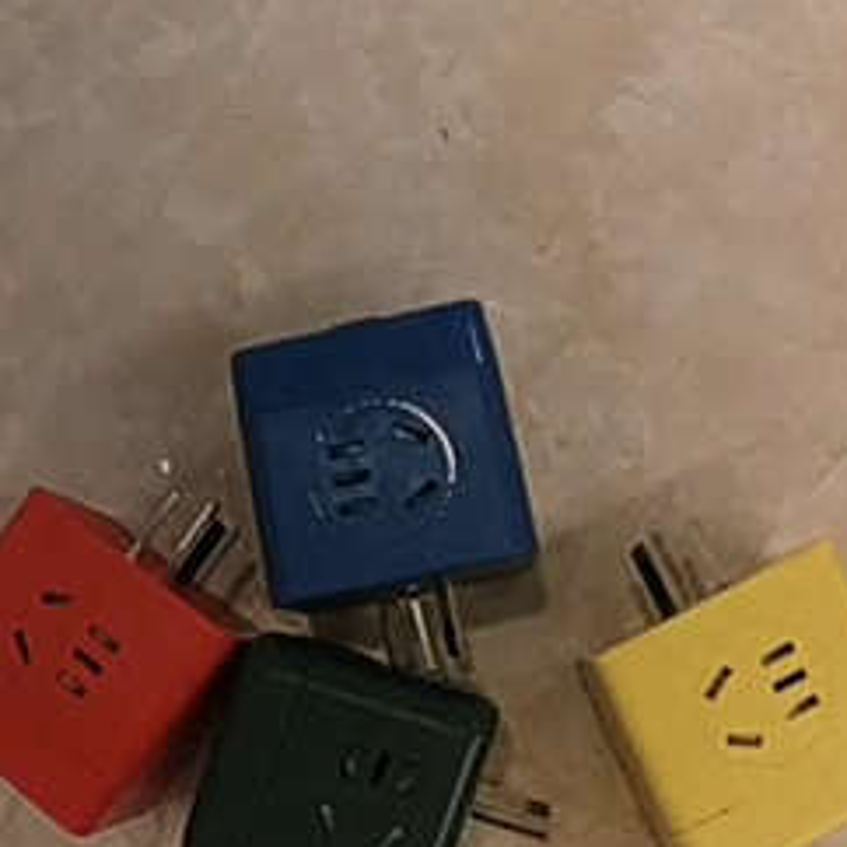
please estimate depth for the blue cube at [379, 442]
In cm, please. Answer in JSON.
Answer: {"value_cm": 26.8}
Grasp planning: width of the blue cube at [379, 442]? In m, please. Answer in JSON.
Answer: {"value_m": 0.058}
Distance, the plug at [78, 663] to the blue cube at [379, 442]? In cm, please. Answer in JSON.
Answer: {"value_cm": 8.3}
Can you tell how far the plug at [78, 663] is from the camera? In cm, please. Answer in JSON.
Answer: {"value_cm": 26.8}
